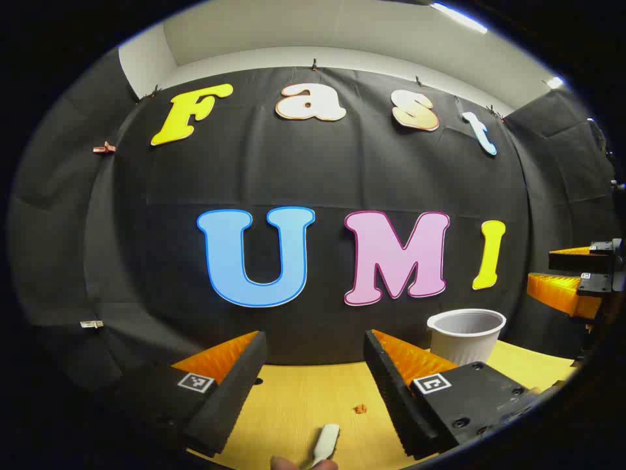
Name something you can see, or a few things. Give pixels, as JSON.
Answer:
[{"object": "yellow desk", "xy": [293, 405]}]

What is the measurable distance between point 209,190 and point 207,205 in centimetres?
5.6

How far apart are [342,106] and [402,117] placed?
10.08 inches

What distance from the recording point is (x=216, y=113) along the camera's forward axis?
0.619m

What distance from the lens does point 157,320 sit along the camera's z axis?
1.816ft

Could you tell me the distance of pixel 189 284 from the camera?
0.576 meters

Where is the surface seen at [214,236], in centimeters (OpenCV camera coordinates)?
(-30.0, 0.5, 58.3)

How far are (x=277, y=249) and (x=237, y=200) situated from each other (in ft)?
0.692

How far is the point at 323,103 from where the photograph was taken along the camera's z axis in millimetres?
656

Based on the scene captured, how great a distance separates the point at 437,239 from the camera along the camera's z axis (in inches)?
24.68

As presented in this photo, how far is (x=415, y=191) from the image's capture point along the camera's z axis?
63.8 cm

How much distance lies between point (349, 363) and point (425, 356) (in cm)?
72.0

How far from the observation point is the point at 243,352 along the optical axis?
0.103 m

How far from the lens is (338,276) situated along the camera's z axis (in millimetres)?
608

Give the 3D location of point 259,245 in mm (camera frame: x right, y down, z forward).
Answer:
(-156, 33, 596)
